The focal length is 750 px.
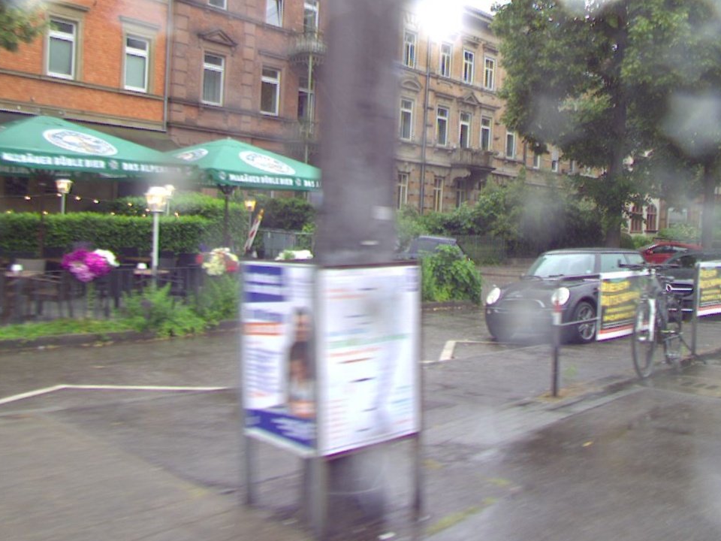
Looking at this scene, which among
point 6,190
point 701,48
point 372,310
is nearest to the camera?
point 372,310

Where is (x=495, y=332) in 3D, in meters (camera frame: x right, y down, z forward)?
(2.19, 0.96, 12.19)

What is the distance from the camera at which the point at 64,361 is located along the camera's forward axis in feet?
35.3

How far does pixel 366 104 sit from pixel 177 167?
2407 centimetres

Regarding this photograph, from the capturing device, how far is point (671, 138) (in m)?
28.7

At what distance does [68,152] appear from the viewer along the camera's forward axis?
38.8ft

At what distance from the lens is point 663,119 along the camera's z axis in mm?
27454

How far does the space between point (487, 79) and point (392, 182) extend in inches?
425

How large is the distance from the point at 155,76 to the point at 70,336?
59.9 feet

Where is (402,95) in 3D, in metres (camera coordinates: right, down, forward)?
(2.10, -8.47, 37.14)

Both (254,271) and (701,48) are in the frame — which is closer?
(254,271)

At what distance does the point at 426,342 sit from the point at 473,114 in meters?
32.6

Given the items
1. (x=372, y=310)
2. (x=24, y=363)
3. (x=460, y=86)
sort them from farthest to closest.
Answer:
(x=460, y=86)
(x=372, y=310)
(x=24, y=363)

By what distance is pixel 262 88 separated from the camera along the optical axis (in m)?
35.8

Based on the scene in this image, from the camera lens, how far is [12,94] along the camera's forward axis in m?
23.2

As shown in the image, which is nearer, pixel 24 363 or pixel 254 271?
pixel 254 271

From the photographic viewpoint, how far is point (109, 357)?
30.4 ft

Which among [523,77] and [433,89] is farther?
[433,89]

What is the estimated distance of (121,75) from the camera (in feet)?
84.7

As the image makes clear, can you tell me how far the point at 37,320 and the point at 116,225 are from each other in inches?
319

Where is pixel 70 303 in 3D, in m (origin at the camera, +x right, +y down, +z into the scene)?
(-5.26, 0.56, 13.54)

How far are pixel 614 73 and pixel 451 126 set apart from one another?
1452 centimetres

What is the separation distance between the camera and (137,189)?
2745cm
